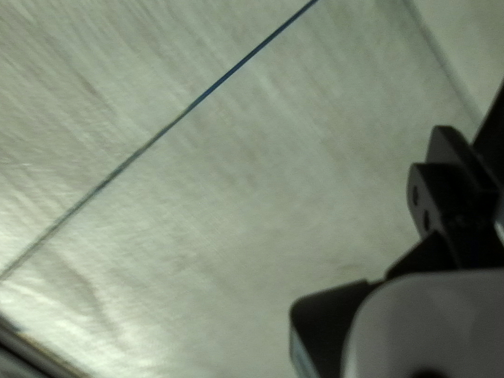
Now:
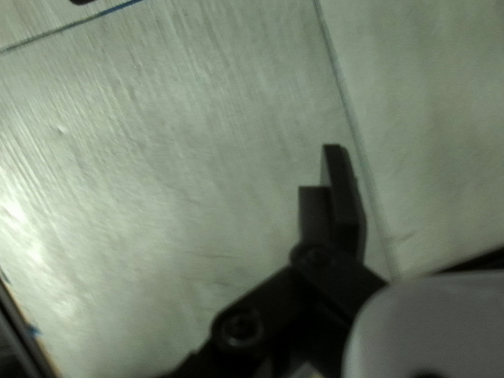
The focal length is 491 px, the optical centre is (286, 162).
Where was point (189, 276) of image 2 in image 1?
hidden
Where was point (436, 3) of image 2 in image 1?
out of view
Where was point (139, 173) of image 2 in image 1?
[280, 265]
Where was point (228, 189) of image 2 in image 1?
[372, 245]
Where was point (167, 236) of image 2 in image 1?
hidden
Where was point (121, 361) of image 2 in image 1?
out of view
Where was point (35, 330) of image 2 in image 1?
out of view
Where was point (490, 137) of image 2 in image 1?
out of view
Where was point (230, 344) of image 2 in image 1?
on the gripper
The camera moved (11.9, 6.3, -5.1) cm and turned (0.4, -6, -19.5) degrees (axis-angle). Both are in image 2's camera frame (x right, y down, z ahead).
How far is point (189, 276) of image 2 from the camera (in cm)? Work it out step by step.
Same point in image 1: hidden, so can't triangulate
Depth by eye ≈ 41.4 cm
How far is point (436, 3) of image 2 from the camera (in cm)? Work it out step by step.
Same point in image 1: out of view, so can't triangulate
Depth by eye ≈ 36.2 cm
